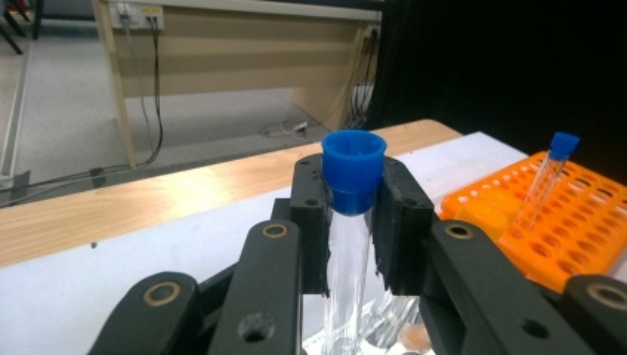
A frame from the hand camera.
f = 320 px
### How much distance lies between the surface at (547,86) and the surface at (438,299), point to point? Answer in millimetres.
1205

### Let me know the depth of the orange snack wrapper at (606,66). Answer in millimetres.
orange snack wrapper not found

